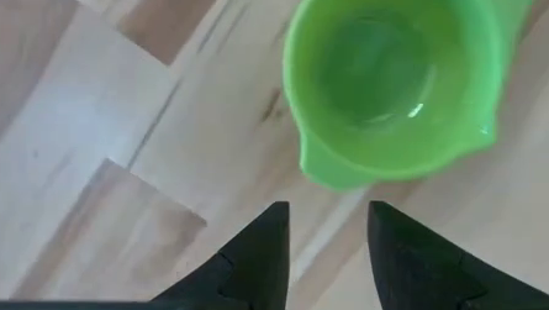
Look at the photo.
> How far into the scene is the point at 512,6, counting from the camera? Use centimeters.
11.0 cm
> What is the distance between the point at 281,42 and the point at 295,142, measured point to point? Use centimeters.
3.6 cm
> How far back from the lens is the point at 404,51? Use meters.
0.139 m
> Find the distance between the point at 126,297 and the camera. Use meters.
0.160 m
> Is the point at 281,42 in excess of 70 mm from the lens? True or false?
True
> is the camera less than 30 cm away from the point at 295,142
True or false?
True
